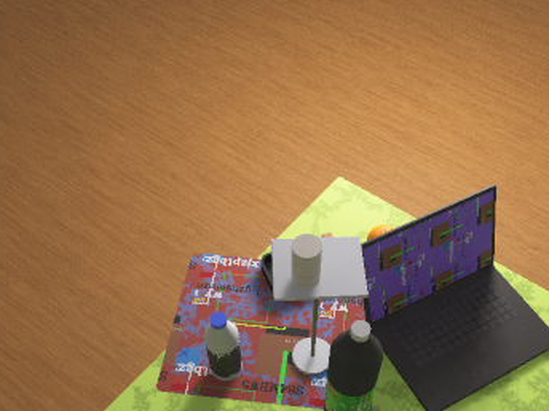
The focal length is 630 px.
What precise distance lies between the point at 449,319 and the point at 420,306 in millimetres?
66

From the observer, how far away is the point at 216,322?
110.1cm

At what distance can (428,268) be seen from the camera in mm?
1290

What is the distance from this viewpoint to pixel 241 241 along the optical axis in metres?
2.300

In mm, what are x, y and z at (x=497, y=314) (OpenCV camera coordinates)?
(473, 232, 1295)

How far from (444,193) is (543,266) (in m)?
0.469

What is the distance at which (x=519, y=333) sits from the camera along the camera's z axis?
49.78 inches

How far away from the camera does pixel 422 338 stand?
1.261 meters

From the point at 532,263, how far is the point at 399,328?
45.10 inches

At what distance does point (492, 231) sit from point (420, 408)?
0.418m

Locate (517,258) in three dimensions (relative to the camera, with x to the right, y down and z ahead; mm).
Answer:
(882, 193, 2223)

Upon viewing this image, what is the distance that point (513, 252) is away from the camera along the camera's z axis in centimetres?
224.3

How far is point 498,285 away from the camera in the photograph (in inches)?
52.95

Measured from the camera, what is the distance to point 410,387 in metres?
1.192

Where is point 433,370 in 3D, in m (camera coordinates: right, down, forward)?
(0.317, 0.330, 1.214)

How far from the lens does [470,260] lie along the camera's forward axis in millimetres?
1339
